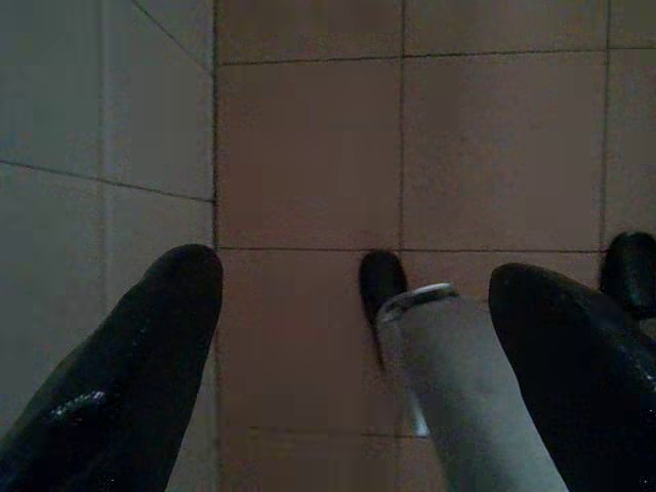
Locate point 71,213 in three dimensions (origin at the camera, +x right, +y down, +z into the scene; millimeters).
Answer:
(-230, -28, 365)

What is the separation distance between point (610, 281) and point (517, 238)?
15.7 cm

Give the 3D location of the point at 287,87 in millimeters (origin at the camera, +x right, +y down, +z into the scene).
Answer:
(-68, -241, 635)

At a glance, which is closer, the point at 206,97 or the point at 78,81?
the point at 78,81

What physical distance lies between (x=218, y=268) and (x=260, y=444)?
667mm

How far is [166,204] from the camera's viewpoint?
530 mm

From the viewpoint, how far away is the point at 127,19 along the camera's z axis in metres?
0.432

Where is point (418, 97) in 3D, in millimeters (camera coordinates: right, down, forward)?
(129, -220, 620)

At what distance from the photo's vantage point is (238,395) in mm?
678

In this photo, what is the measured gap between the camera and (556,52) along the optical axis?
1.952ft

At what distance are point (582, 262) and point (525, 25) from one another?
356mm

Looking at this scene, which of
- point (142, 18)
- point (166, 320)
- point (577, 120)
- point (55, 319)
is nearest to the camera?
point (166, 320)

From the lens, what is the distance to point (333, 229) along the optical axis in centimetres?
64.7

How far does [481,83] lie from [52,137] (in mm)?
546

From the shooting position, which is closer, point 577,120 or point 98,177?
point 98,177

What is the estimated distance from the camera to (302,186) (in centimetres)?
64.7

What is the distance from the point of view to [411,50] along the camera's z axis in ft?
2.029

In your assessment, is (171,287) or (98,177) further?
(98,177)

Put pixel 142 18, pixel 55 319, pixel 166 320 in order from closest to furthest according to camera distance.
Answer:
pixel 166 320 < pixel 55 319 < pixel 142 18

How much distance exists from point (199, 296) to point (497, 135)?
2.016 ft

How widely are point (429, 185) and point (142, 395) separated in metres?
0.591

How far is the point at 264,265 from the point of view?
662 millimetres

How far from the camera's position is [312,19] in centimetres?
63.1
